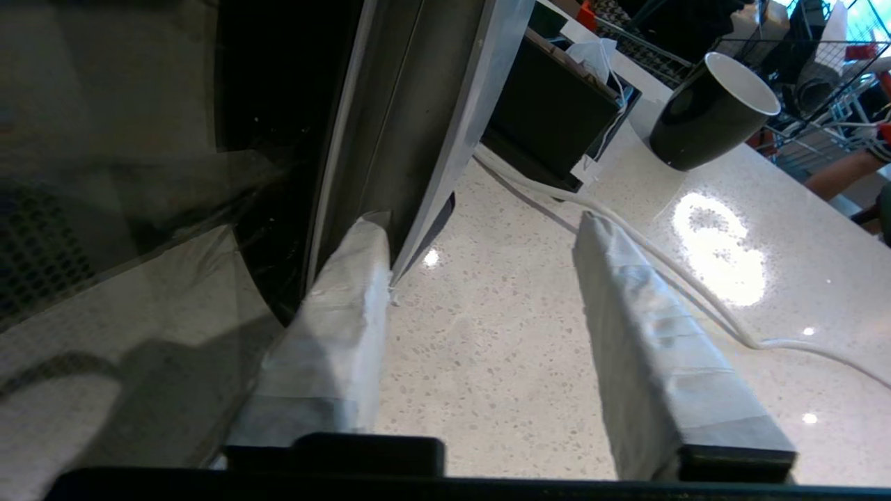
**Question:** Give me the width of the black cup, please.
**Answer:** 8.6 centimetres.

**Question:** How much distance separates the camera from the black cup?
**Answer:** 43.9 centimetres.

